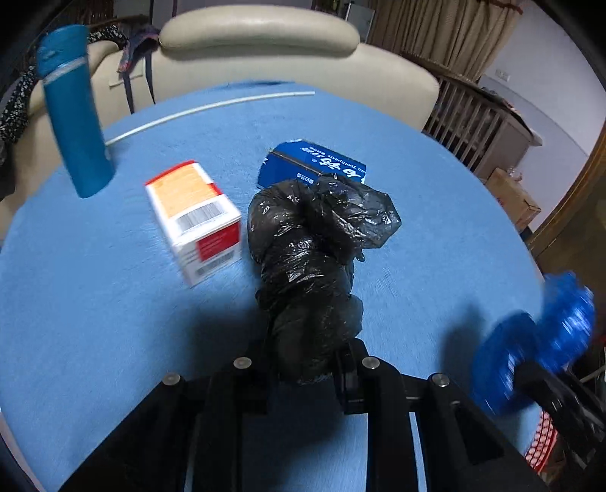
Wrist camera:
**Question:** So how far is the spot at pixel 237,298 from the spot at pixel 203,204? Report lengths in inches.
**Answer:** 2.7 inches

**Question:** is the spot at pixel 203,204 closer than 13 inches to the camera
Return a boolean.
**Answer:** True

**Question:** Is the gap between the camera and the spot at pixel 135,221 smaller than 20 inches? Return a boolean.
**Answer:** True

